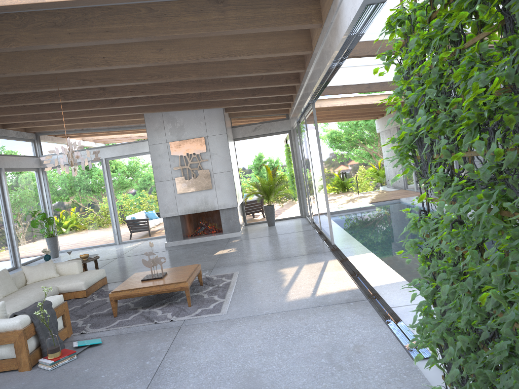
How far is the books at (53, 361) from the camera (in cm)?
456.8
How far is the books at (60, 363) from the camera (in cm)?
456.1
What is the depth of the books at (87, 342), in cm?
494.6
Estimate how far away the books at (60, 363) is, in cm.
455.6
